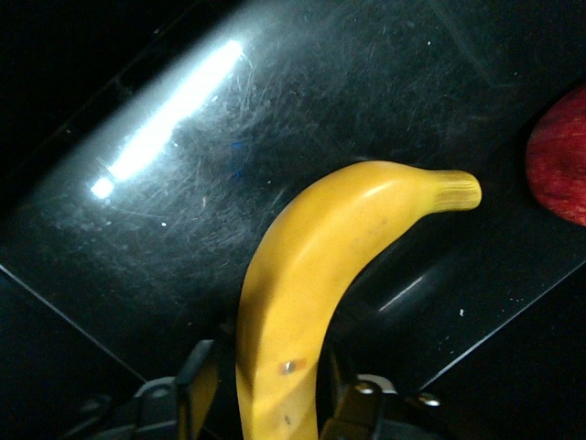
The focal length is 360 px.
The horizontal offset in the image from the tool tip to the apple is 12.0 centimeters right.
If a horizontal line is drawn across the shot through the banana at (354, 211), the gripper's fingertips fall below it.
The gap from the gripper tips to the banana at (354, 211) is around 8.1 centimeters.
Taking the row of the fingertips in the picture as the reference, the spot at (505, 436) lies below it.
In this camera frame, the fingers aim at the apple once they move up.
